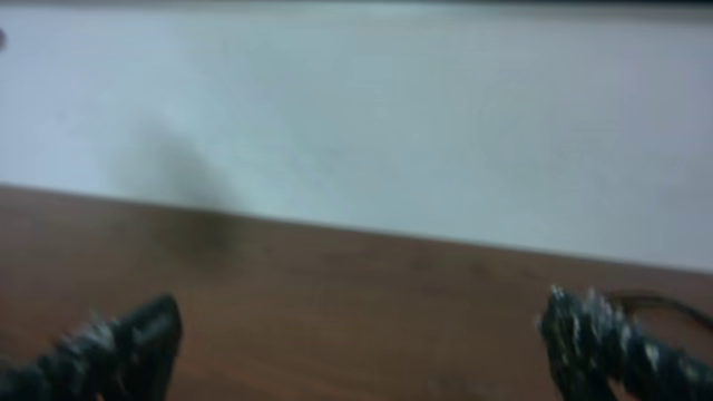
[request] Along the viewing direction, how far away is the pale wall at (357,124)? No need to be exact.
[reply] 23 in.
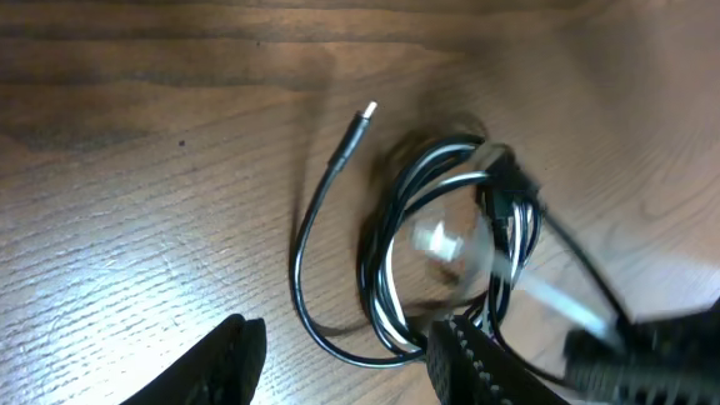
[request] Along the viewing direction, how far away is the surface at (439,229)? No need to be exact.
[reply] 10 in.
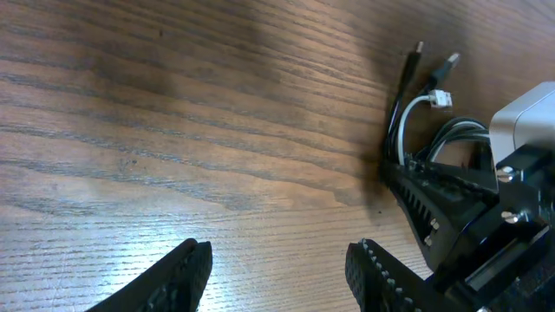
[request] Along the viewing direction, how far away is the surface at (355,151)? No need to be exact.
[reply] 8 in.
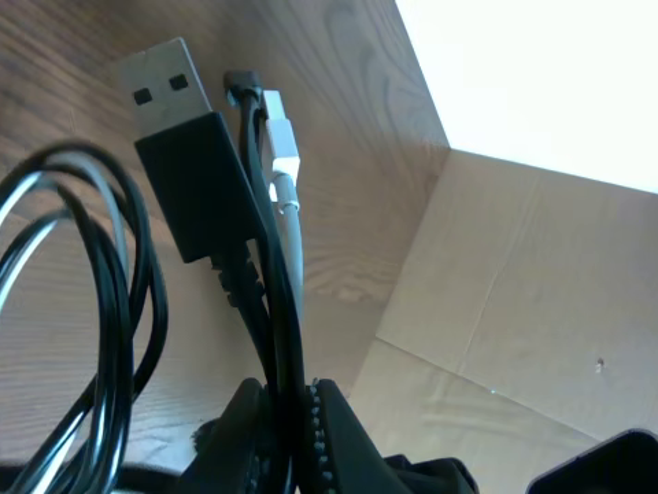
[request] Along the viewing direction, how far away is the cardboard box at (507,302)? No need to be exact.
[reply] 33 in.
